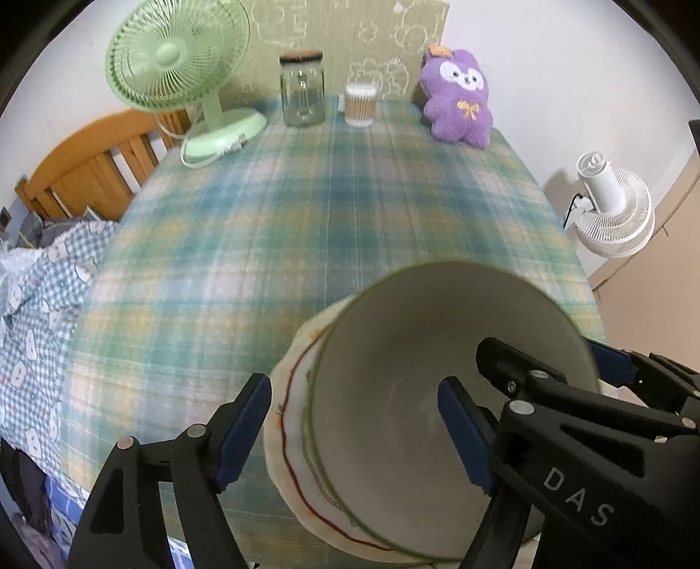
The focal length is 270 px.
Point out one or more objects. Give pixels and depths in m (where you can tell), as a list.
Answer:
- purple plush (460, 101): 0.338 m
- cotton-swab tub (361, 105): 0.362 m
- glass jar (302, 92)
- green desk fan (175, 66)

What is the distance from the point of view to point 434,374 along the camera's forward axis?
0.128 meters

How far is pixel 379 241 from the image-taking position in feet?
0.910

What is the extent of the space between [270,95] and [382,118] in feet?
0.833

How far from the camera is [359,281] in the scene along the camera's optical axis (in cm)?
25.4

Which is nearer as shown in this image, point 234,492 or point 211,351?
point 234,492

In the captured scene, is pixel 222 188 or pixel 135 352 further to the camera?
pixel 222 188

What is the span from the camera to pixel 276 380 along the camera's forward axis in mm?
168

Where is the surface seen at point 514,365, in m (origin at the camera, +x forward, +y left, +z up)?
(0.092, -0.065, -0.024)

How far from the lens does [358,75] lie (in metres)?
0.402

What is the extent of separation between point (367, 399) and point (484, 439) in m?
0.053

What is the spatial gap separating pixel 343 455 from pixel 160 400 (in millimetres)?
207

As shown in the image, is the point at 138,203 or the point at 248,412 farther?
the point at 138,203

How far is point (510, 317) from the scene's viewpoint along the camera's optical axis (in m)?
0.115

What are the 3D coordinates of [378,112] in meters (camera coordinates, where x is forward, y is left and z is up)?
(0.437, -0.051, 0.385)

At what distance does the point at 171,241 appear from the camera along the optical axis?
271 mm

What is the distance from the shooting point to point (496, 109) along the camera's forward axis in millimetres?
434

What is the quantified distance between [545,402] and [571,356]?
4.7 centimetres
